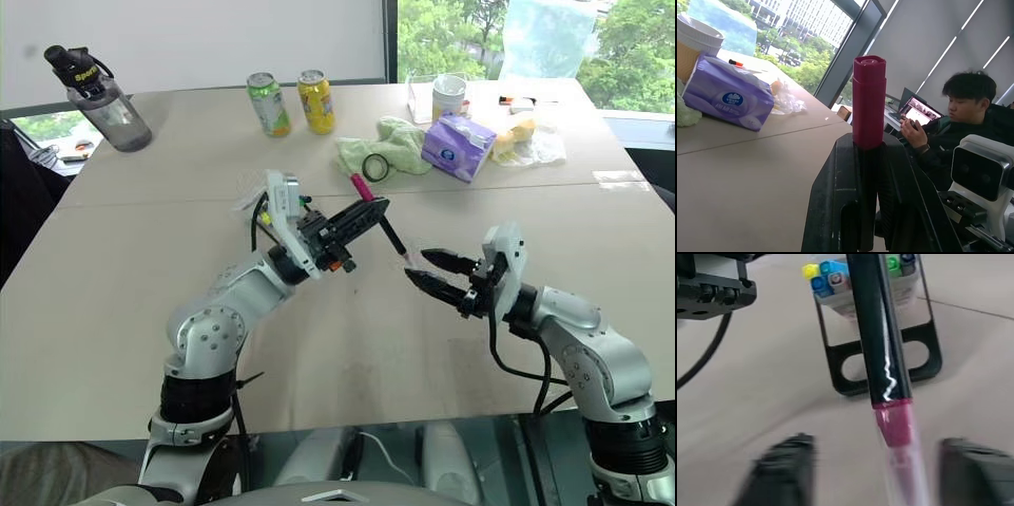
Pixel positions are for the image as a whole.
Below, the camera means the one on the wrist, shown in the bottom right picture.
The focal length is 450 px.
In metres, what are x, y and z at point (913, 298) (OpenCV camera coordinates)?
(0.048, -0.057, 0.321)

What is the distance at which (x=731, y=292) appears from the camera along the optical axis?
152 millimetres

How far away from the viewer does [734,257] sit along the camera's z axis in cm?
15.7

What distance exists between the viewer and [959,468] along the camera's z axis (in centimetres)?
8.2

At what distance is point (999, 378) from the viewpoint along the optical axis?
282 mm

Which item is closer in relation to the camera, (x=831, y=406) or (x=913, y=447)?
(x=913, y=447)

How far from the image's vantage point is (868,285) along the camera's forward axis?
10.9 centimetres

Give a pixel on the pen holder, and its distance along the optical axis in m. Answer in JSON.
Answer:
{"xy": [905, 288], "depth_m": 0.301}

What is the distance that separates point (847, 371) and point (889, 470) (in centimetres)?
20.6

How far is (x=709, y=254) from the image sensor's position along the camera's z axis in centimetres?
14.6

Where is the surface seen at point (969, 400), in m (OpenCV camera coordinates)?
(0.074, 0.013, 0.272)

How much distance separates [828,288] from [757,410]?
0.346ft

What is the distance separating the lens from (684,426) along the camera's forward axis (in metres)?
0.342

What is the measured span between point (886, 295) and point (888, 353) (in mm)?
14

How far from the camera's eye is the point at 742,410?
33.7cm

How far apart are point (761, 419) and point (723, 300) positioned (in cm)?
17.9

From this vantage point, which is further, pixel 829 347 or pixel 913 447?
pixel 829 347
